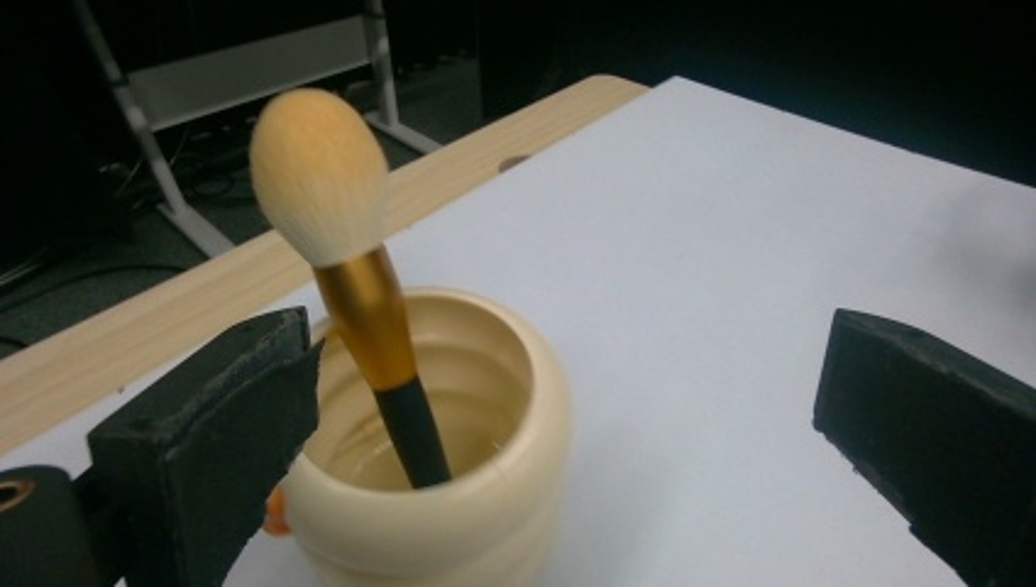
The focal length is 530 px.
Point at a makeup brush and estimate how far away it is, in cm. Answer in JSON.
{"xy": [313, 152], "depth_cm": 15.1}
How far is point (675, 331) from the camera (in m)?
0.32
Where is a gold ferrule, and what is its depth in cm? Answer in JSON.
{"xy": [357, 284], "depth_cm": 16.1}
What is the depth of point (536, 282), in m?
0.34
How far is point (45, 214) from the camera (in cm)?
121.7
